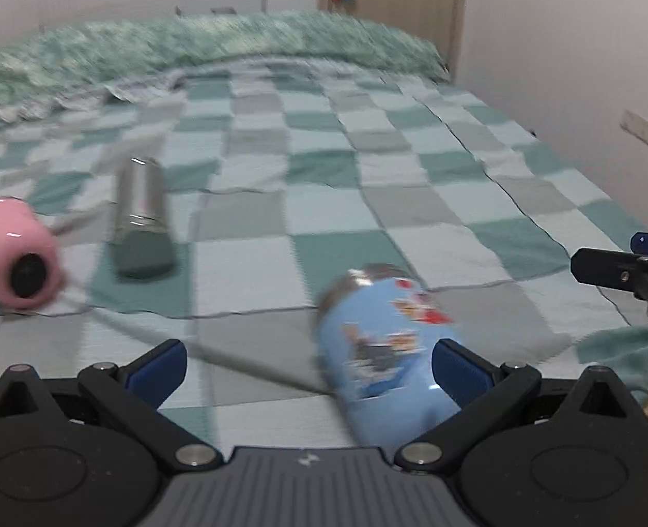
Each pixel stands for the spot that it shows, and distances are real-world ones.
**Question:** Please give distance of point <510, 262> from point <332, 197>.
**Answer:** ~21.3 cm

**Question:** Give me the direct distance from point <295, 415> to point <449, 143>.
**Answer:** ~51.2 cm

**Question:** What's the 3D distance point <575, 305> to point <207, 273>?
**Answer:** ~34.7 cm

**Question:** I want to know how far point <510, 262> is from the camera.
**Answer:** ~36.1 cm

**Question:** I'm trying to tell which is farther from the camera, point <575, 305> or point <414, 189>.
**Answer:** point <414, 189>

